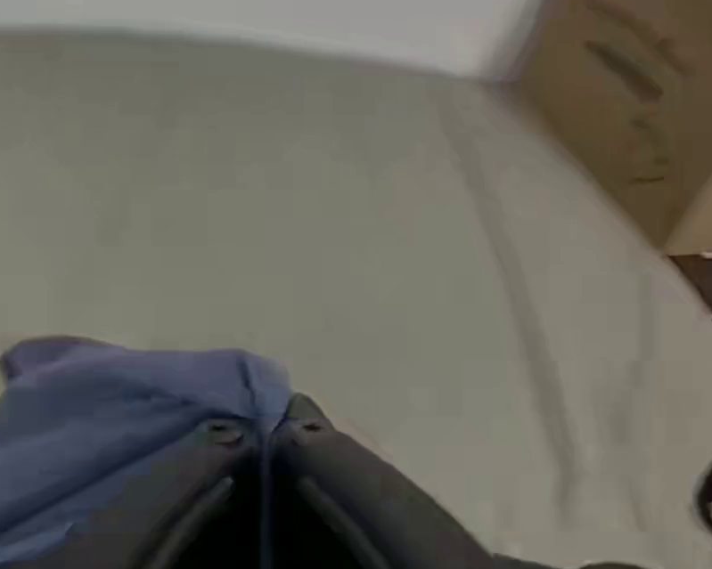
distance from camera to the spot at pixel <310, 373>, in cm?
45.9

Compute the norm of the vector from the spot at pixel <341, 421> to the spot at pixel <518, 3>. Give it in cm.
101.3

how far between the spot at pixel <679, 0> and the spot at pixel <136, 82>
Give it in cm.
98.0

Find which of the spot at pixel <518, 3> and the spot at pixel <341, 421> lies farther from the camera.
spot at pixel <518, 3>

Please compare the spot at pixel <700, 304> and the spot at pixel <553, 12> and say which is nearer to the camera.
spot at pixel <700, 304>

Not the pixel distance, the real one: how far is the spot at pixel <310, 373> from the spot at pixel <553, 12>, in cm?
104.7

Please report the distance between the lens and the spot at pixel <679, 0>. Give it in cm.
72.8

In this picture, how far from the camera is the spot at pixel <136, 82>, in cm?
68.1

